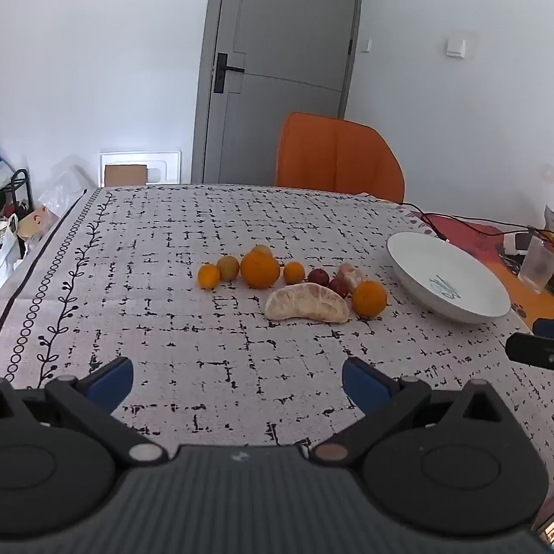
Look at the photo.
Measured across, the large orange at (260, 270) comes to 0.042 m.
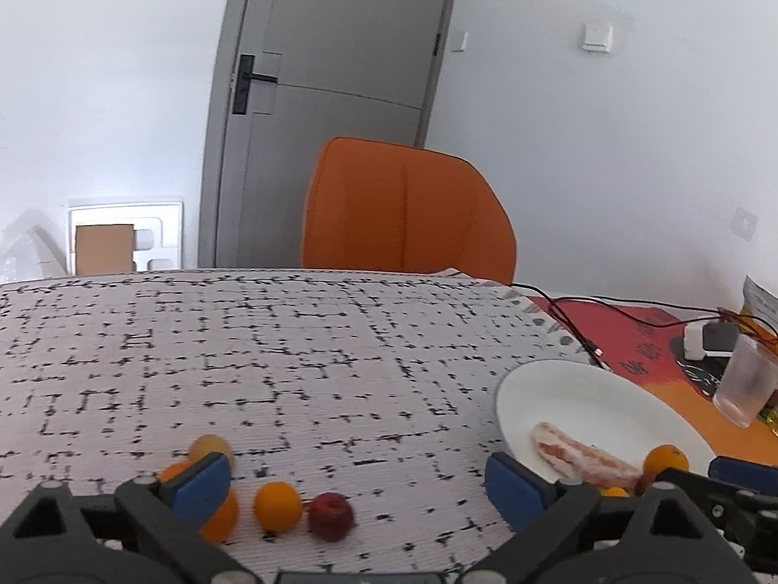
Measured across, the small orange fruit at (279, 507) comes to 0.024 m.
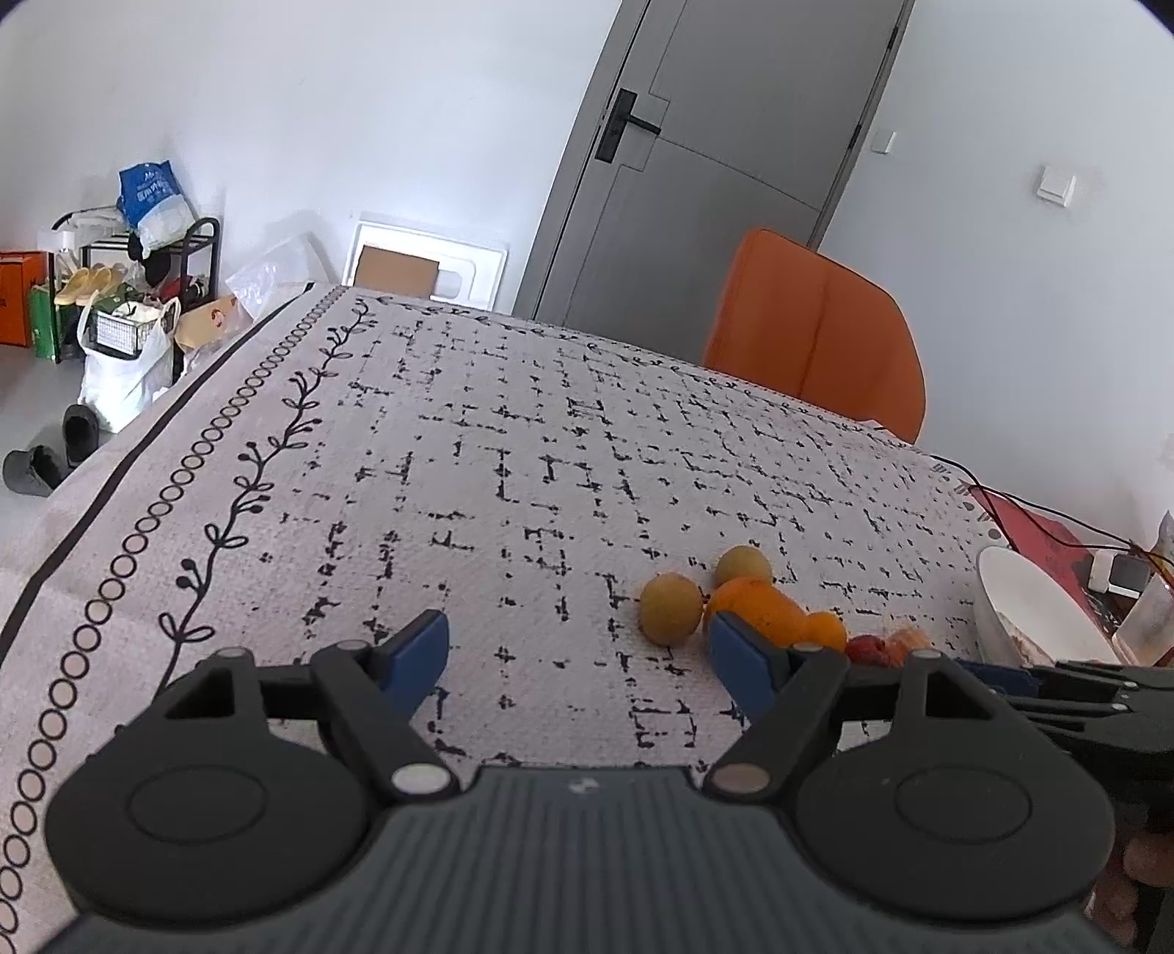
Measured across, the brownish-yellow round fruit at (670, 601) comes to 0.024 m.
